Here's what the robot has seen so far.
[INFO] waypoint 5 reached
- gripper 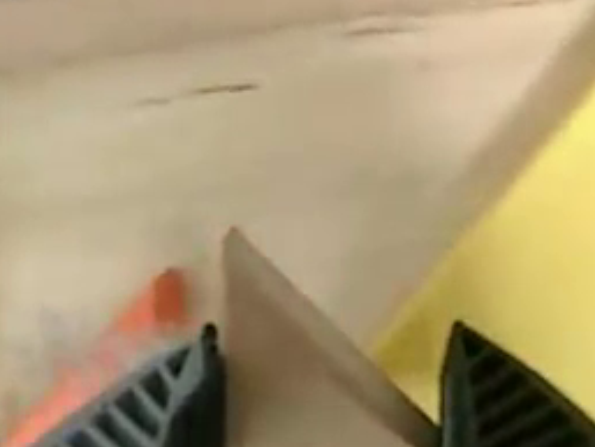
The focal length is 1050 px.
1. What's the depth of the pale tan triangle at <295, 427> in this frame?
4.6 inches
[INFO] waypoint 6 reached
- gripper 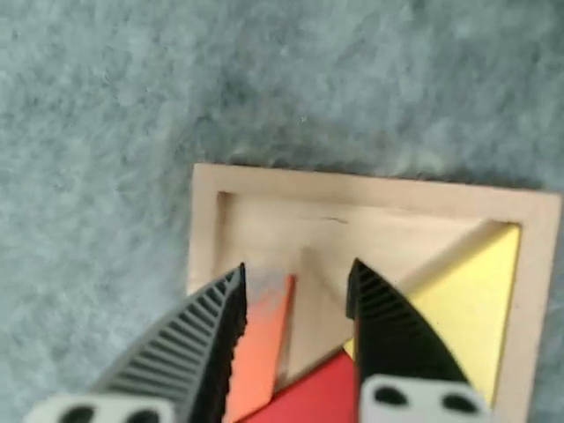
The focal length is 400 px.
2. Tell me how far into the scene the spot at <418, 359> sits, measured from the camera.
3.2 inches
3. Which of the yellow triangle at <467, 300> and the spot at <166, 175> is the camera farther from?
the spot at <166, 175>
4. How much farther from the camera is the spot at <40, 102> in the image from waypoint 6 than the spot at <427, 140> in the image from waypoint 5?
1.5 inches
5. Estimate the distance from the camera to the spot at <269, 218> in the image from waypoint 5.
5.4 inches
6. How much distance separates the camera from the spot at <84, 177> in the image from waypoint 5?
5.5 inches
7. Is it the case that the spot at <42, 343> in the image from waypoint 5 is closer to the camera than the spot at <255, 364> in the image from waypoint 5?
no
